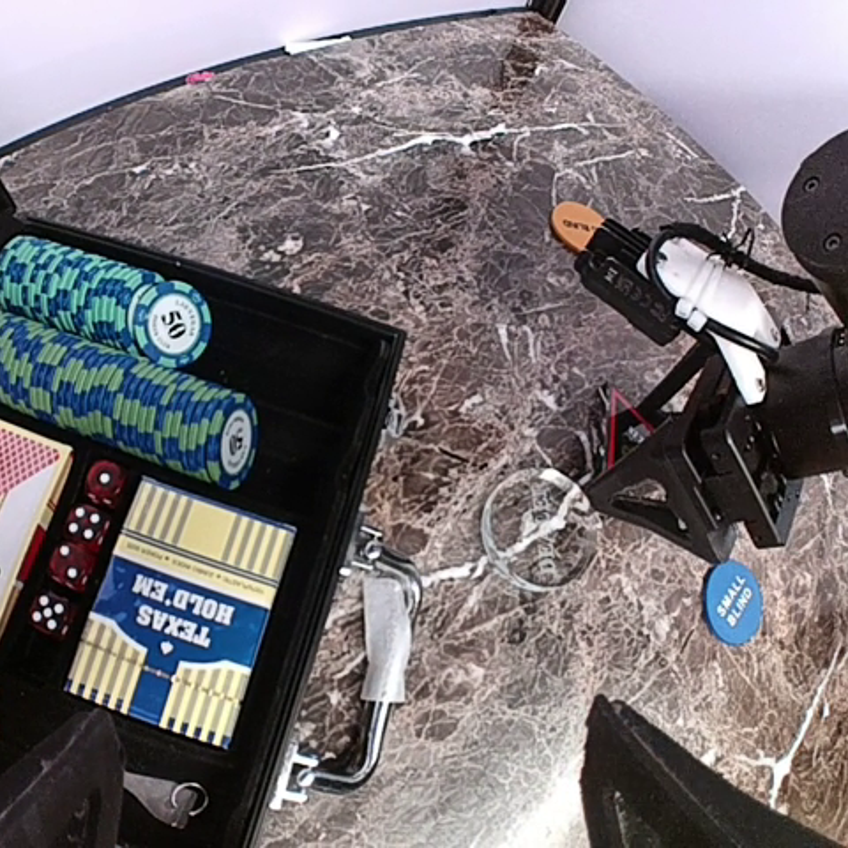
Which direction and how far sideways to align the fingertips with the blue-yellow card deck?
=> 0.060 m to the left
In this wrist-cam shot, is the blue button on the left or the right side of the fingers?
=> Right
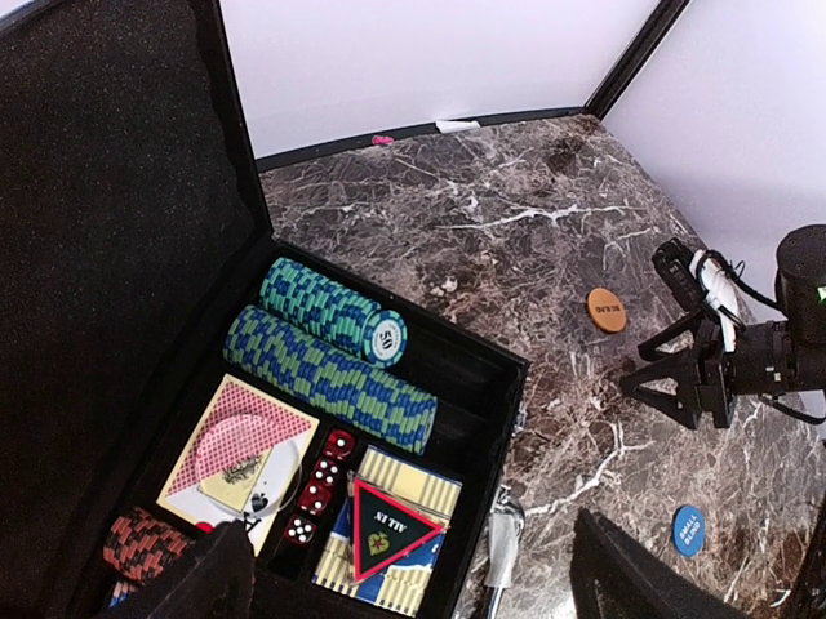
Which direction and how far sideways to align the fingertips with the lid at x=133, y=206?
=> 0.132 m to the left
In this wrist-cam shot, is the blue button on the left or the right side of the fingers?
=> Right
